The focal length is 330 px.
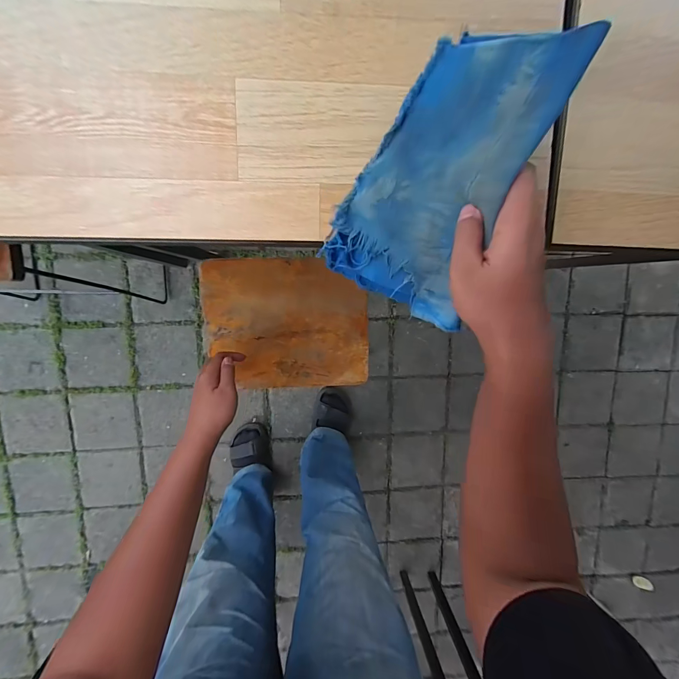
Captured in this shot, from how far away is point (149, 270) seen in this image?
40.91 inches

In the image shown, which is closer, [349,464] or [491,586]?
[491,586]

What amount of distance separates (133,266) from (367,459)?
102.5 centimetres

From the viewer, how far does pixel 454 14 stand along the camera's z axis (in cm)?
30.9

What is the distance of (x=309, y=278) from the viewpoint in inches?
23.80

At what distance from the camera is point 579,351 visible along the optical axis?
1212 mm

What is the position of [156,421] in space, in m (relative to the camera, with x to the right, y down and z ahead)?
(-0.635, 0.284, 1.131)

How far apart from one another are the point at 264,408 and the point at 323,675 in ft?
2.48

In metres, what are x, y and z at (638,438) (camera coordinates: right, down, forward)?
(1.155, 0.381, 1.257)

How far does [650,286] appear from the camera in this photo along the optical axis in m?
1.17

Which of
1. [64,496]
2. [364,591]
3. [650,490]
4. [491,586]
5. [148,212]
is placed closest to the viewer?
[491,586]

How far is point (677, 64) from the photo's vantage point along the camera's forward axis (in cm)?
33.9

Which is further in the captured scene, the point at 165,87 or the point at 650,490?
the point at 650,490

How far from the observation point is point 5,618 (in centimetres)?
119.8

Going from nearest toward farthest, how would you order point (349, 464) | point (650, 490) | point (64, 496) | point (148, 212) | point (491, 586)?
point (491, 586), point (148, 212), point (349, 464), point (64, 496), point (650, 490)

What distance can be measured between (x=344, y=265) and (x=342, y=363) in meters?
0.32

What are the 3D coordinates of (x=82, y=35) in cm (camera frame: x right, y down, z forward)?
(-23.7, -28.0, 30.0)

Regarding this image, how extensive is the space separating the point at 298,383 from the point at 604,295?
118.7 cm

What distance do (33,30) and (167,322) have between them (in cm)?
84.8

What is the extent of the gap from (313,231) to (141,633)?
444 millimetres

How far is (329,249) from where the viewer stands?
0.33 m

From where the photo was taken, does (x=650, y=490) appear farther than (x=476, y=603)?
Yes

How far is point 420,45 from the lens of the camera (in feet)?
1.01
